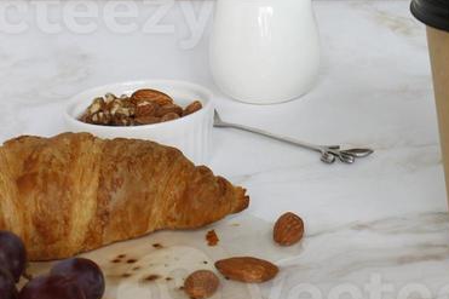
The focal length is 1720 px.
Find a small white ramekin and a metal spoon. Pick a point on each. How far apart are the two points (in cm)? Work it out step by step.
Small white ramekin: pixel (162, 133), depth ≈ 73.7 cm
Metal spoon: pixel (321, 149), depth ≈ 76.8 cm
Difference in the image plane ≈ 6.7 cm
Depth difference = 76.8 - 73.7 = 3.1 cm
Straight-line distance = sqrt(difference in the image plane^2 + depth difference^2) = sqrt(6.7^2 + 3.1^2) = 7.4 cm
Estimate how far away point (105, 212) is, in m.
0.675
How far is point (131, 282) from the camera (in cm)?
65.5
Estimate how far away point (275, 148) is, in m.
0.781
